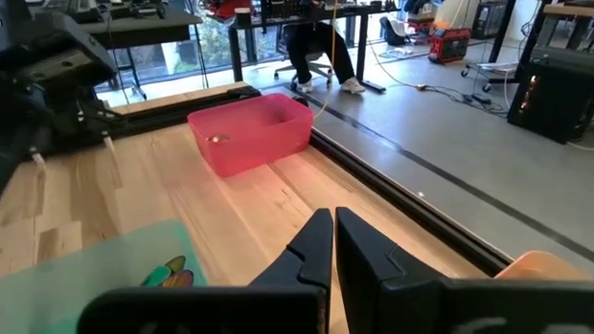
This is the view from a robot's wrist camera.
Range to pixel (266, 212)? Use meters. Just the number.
0.415
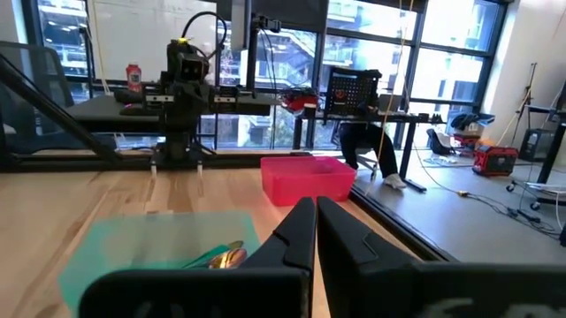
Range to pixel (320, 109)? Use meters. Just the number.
2.613
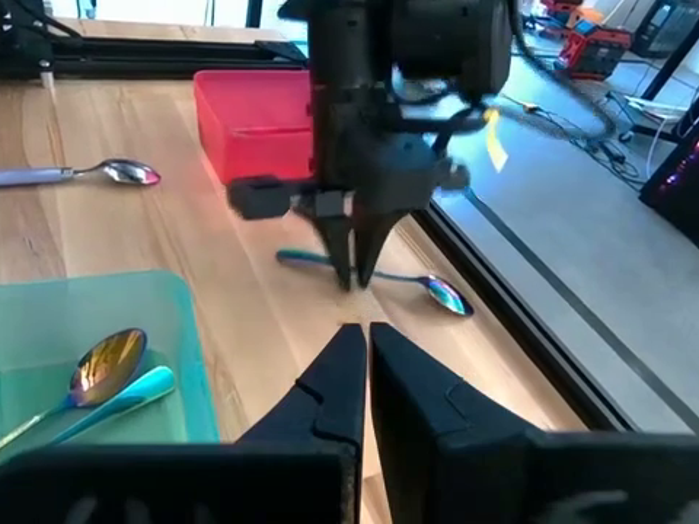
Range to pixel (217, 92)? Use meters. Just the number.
0.477
